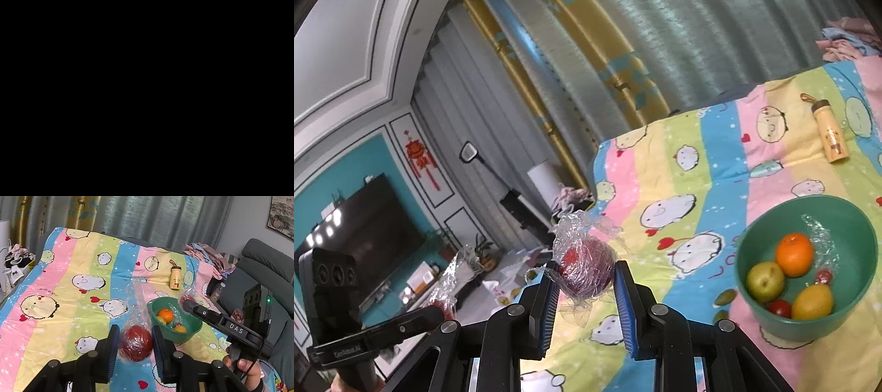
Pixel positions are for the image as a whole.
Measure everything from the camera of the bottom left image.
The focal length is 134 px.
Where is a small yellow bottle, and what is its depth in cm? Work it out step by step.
Pixel: (175, 279)
Edges: (175, 290), (175, 265)
Size in the image = 290 - 265 = 25 px
Actual size: about 15.2 cm
Distance = focal length * actual size / size in the image = 134 * 15.2 / 25 = 81.5 cm
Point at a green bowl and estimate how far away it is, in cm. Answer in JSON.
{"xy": [193, 328], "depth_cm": 48.7}
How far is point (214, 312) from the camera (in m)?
0.17
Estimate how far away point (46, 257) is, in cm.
59.8
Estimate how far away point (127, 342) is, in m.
0.10
